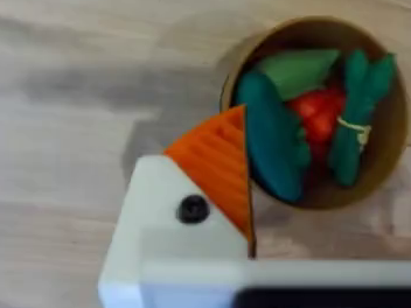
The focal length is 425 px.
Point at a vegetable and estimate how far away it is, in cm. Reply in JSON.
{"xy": [273, 139], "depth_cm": 27.8}
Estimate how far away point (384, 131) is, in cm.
32.5
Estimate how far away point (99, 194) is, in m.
0.342
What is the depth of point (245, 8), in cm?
38.1
